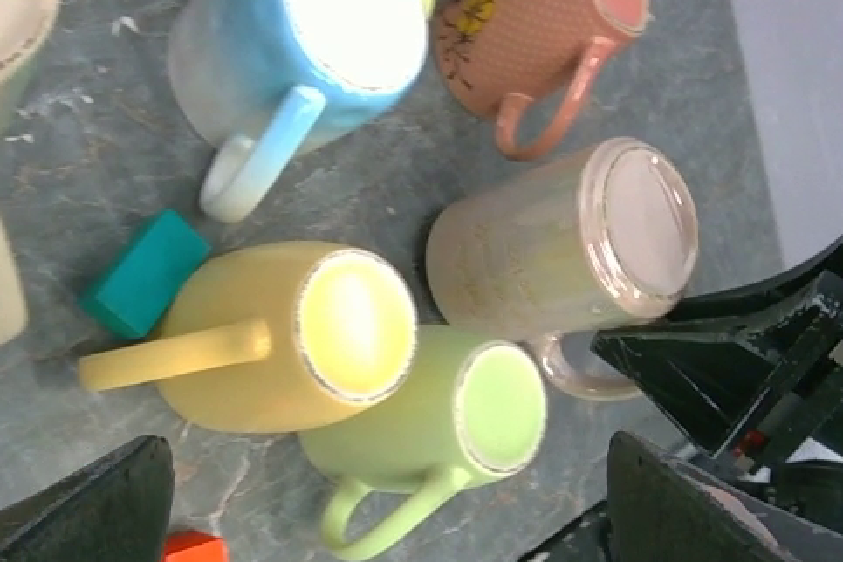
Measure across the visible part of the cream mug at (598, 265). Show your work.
True size ≈ 11.9 cm
Edges: (455, 203), (677, 299)
Size in pixels = √((677 - 455)² + (299 - 203)²) = 242 px
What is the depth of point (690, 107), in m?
0.630
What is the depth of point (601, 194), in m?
0.326
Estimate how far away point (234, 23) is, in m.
0.291
